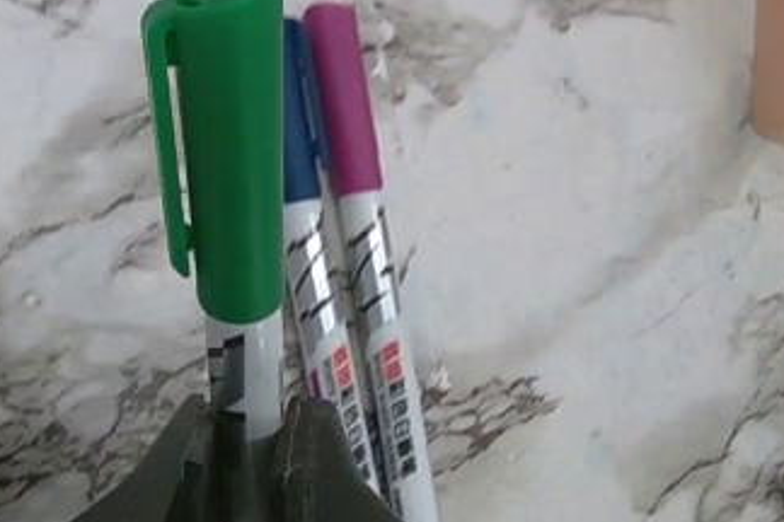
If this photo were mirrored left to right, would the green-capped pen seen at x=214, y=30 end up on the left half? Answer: no
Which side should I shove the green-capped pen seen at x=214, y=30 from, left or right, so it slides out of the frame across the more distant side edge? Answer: left
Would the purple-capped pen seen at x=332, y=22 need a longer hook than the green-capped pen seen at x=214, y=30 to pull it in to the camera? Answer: yes
